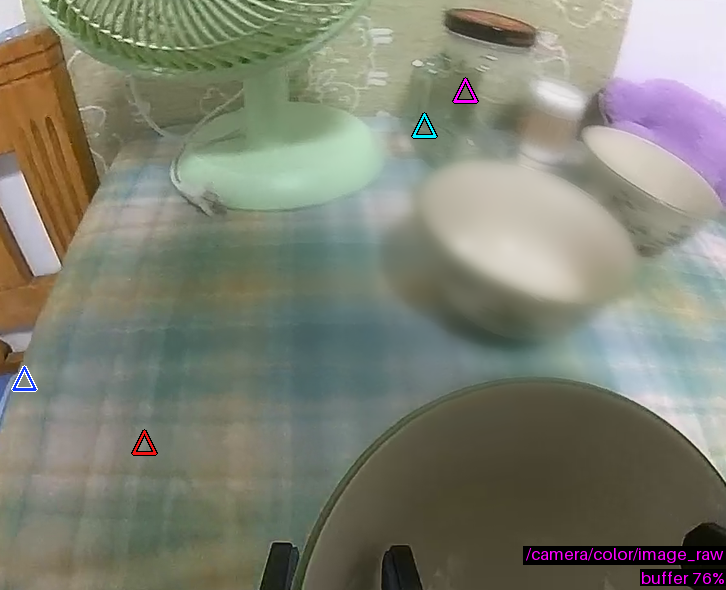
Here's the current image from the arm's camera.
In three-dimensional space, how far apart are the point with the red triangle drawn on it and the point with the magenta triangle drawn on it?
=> roughly 32.8 cm
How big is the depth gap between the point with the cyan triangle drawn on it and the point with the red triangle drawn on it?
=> roughly 16.8 cm
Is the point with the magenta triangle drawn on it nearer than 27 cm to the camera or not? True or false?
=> false
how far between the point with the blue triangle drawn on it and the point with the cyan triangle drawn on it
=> roughly 33.8 cm
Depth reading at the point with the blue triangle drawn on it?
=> roughly 24.6 cm
